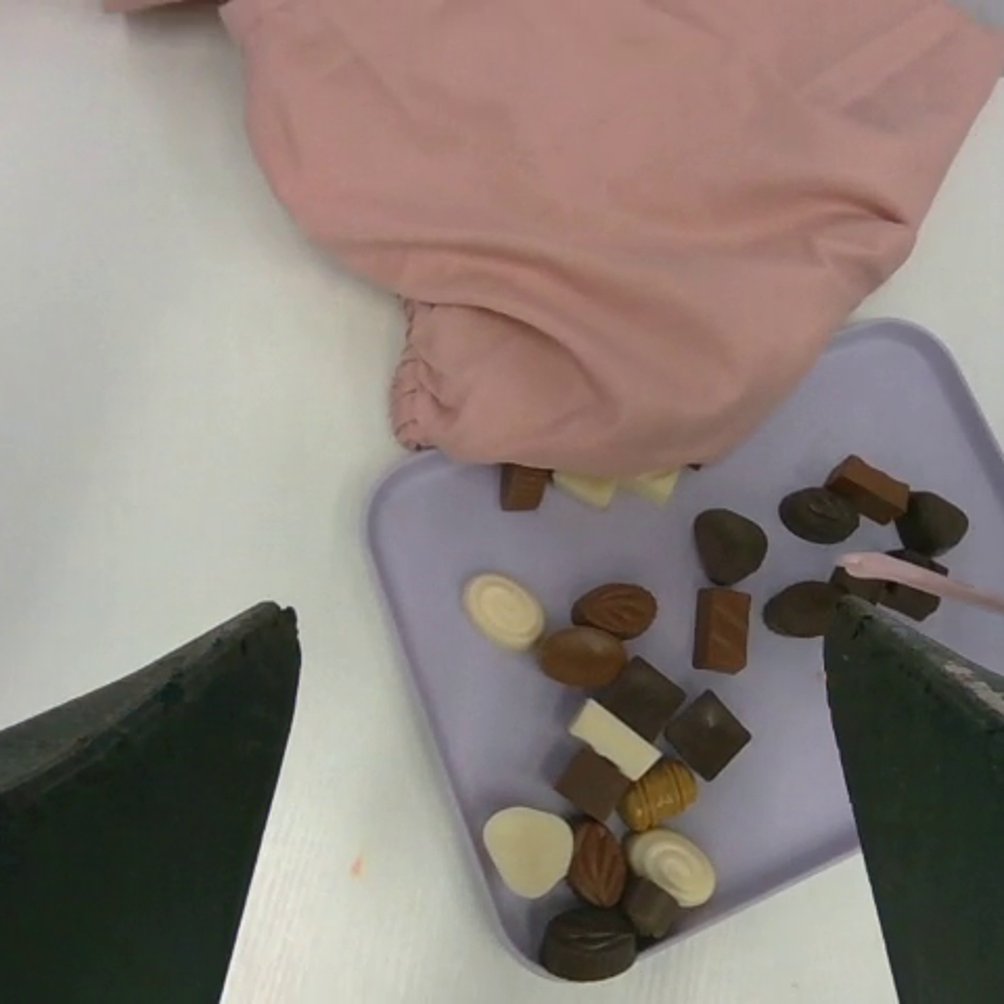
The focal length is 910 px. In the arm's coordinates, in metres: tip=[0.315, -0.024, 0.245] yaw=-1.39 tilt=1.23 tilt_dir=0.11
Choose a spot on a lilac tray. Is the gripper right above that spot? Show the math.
Lilac tray: at (768, 820)
Where the gripper would land: (460, 743)
Gap right in the picture ≈ 0.130 m
Gap up in the picture ≈ -0.031 m
Picture right, in the arm's axes = (cos(yaw), sin(yaw)) = (cos(-1.39), sin(-1.39)) = (0.180, -0.984)
Picture up, in the arm's axes = (-sin(yaw), cos(yaw)) = (0.984, 0.180)
Move = gap right · picture right + gap up · picture up = 0.130 · (0.180, -0.984) + (-0.031) · (0.984, 0.180) = (-0.007, -0.134) m
New position = tip + move = (0.315, -0.024) + (-0.007, -0.134) = (0.308, -0.158) m
Distance to move = √((-0.007)² + (-0.134)²) = 0.134 m
Lined up (within 0.02 m)? 0.134 ≥ 0.02, so no
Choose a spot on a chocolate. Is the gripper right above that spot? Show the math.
Chocolate: at (708, 733)
Where the gripper would land: (460, 743)
Gap right in the picture ≈ 0.098 m
Gap up in the picture ≈ 0.003 m
Picture right, in the arm's axes = (cos(yaw), sin(yaw)) = (cos(-1.39), sin(-1.39)) = (0.180, -0.984)
Picture up, in the arm's axes = (-sin(yaw), cos(yaw)) = (0.984, 0.180)
Move = gap right · picture right + gap up · picture up = 0.098 · (0.180, -0.984) + 0.003 · (0.984, 0.180) = (0.021, -0.096) m
New position = tip + move = (0.315, -0.024) + (0.021, -0.096) = (0.336, -0.120) m
Distance to move = √(0.021² + (-0.096)²) = 0.098 m
Lined up (within 0.02 m)? 0.098 ≥ 0.02, so no
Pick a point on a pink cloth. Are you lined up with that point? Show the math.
Pink cloth: at (626, 178)
Where the gripper would land: (460, 743)
Gap right in the picture ≈ 0.065 m
Gap up in the picture ≈ 0.248 m
Picture right, in the arm's axes = (cos(yaw), sin(yaw)) = (cos(-1.39), sin(-1.39)) = (0.180, -0.984)
Picture up, in the arm's axes = (-sin(yaw), cos(yaw)) = (0.984, 0.180)
Move = gap right · picture right + gap up · picture up = 0.065 · (0.180, -0.984) + 0.248 · (0.984, 0.180) = (0.256, -0.019) m
New position = tip + move = (0.315, -0.024) + (0.256, -0.019) = (0.571, -0.043) m
Distance to move = √(0.256² + (-0.019)²) = 0.257 m
Lined up (within 0.02 m)? 0.257 ≥ 0.02, so no
